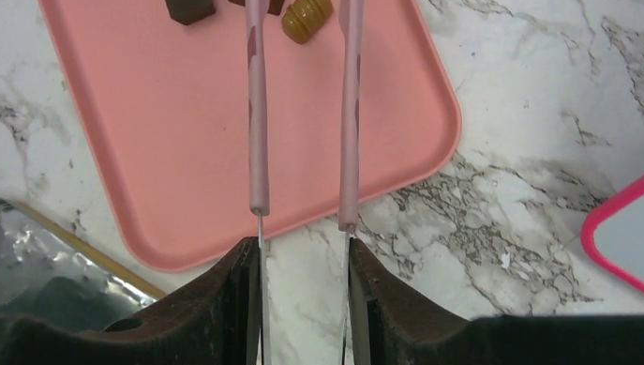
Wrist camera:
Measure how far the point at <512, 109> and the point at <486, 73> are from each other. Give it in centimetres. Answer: 2.6 cm
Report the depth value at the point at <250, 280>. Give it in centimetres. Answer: 11.3 cm
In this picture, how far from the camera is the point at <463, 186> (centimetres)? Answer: 24.5 cm
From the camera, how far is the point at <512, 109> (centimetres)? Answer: 24.3 cm
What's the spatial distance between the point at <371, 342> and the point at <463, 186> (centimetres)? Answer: 19.2 cm
